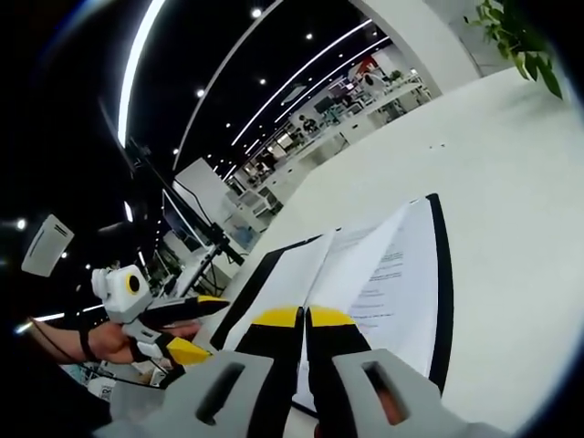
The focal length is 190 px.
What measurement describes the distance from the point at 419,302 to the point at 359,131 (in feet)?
7.528

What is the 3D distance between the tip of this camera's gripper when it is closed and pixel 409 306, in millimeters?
107

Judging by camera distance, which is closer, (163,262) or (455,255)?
(455,255)

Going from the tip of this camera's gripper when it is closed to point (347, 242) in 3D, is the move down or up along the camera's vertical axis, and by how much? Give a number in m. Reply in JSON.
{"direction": "up", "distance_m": 0.030}

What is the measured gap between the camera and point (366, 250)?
267 mm

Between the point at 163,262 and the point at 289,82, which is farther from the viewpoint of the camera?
the point at 289,82

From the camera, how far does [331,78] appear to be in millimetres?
4961

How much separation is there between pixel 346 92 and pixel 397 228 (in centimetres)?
509.6

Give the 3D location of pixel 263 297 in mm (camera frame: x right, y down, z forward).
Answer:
(-77, 159, 385)

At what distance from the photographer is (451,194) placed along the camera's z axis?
22.0cm

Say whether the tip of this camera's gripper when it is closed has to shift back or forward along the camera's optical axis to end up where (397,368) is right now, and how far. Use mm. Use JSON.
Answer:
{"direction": "back", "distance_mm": 78}

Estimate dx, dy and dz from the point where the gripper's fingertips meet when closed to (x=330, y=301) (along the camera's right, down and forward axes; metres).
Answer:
(0.037, 0.041, 0.113)

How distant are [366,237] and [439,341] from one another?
0.652 feet

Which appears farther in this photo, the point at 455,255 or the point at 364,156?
the point at 364,156

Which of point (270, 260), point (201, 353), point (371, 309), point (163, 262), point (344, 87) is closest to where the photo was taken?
point (201, 353)

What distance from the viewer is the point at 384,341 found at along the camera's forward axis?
0.141 metres

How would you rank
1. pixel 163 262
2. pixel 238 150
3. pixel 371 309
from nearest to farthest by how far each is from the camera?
1. pixel 371 309
2. pixel 163 262
3. pixel 238 150

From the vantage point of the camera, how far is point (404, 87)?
1820 mm

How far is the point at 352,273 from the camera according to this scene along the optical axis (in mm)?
252

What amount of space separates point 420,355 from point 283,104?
6.456 m

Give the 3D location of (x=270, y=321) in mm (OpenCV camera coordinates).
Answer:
(-14, 48, 85)

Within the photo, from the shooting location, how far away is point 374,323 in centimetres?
16.6

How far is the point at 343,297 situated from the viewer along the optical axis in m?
0.227

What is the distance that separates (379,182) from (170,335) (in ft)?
1.576

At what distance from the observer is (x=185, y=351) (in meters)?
0.138

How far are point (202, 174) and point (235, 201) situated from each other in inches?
62.16

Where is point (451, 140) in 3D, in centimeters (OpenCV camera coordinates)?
(34.2, -18.6, 30.5)
